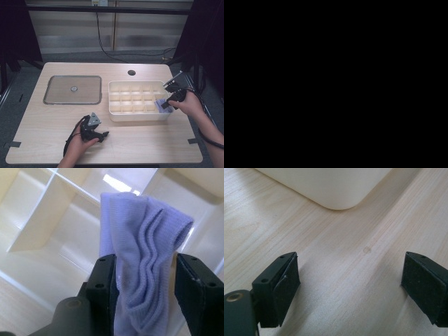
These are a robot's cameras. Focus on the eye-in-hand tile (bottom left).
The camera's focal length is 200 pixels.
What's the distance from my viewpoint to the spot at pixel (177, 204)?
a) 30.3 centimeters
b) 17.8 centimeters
b
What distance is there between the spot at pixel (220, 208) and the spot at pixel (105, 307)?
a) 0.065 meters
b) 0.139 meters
b
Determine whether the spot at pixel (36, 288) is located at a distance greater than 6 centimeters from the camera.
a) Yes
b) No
a
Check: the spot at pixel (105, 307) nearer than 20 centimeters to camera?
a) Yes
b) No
a
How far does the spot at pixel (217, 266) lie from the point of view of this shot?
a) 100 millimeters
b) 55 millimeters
a
